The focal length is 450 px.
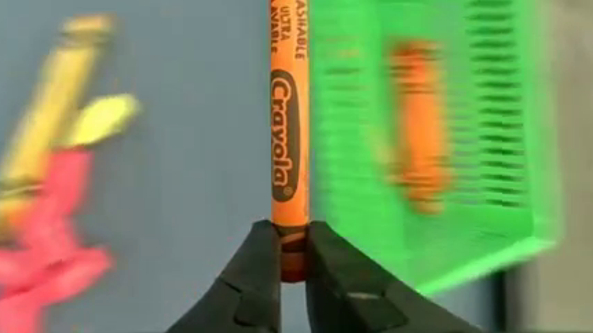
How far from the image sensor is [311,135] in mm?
231

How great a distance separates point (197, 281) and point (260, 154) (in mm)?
65

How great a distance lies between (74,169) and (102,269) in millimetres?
39

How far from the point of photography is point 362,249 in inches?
7.91

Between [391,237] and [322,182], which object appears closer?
[391,237]

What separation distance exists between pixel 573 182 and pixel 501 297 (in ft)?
6.048

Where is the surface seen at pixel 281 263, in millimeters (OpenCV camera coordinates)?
(-3, 21, 96)

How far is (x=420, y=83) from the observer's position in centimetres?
25.5

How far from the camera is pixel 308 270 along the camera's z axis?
0.093 meters

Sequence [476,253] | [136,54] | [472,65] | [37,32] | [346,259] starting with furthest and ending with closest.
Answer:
[472,65] → [476,253] → [136,54] → [37,32] → [346,259]

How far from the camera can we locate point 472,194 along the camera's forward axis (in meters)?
0.267

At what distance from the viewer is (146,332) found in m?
0.181

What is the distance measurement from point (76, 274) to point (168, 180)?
0.052 meters

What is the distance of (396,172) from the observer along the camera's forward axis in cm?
25.5

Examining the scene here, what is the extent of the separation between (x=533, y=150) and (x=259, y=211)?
0.143 meters

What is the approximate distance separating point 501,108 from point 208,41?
15.7 cm

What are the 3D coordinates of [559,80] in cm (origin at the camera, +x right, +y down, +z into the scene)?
(99.5, -32.7, 182.4)

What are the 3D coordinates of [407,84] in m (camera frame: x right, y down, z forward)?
(0.060, -0.044, 0.252)

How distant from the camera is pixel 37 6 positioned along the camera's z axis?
15.9 cm

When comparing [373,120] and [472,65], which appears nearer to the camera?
[373,120]

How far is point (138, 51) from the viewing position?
0.180 meters

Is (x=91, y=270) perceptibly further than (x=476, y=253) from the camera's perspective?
No

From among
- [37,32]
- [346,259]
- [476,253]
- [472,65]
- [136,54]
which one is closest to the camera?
[346,259]
